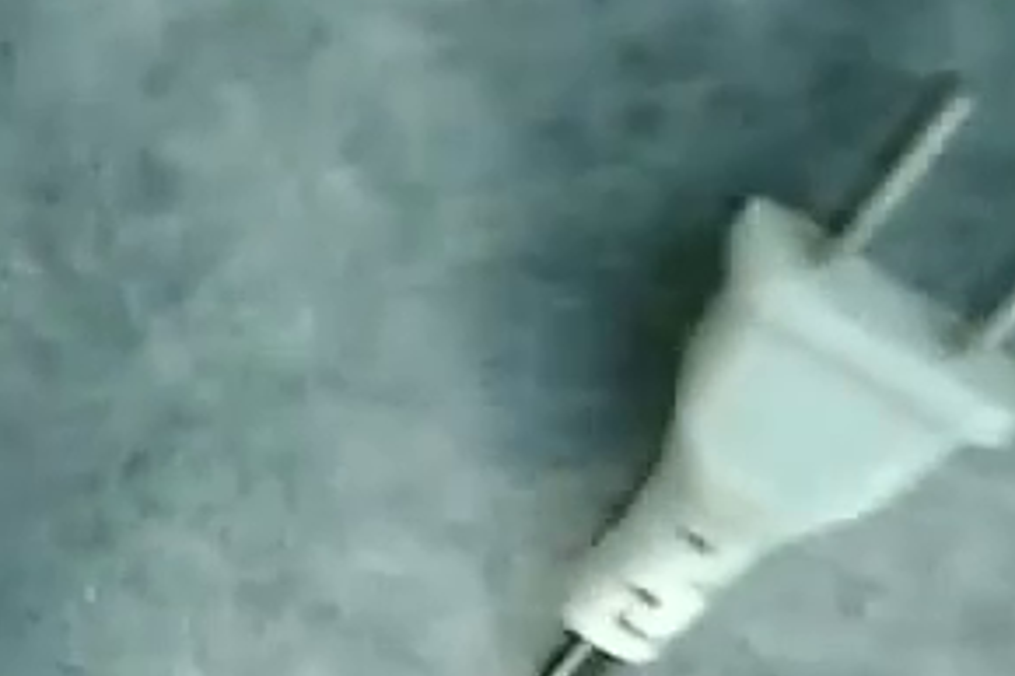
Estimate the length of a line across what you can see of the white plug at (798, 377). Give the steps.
Physical size ≈ 2.2 cm
Endpoints: (698, 332), (953, 447)
Apparent size = √((953 - 698)² + (447 - 332)²) = 280 px
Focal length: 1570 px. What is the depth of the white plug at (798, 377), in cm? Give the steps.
Distance = focal length · physical size / apparent size = 1570 · 2.2 / 280 = 12.3 cm
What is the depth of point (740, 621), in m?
0.138
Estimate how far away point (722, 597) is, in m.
0.137
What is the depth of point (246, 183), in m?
0.130
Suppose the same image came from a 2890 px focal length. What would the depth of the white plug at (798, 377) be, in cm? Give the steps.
Distance = focal length · physical size / apparent size = 2890 · 2.2 / 280 = 22.7 cm
